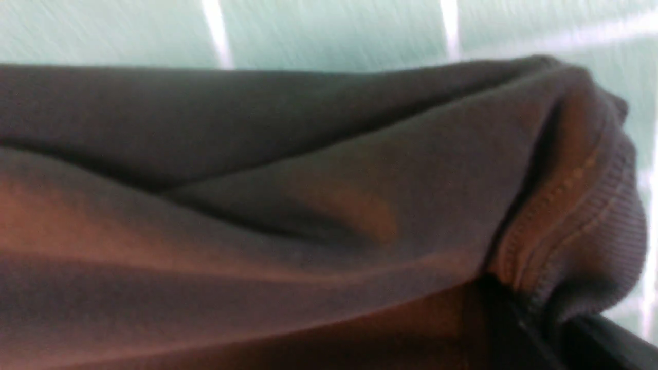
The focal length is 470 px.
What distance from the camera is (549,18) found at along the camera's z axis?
9.7cm

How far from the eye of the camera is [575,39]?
0.326 feet

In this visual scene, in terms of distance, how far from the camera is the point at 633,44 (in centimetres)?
9.9

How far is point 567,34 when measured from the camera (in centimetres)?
9.9

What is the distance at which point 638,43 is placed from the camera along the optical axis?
0.099m
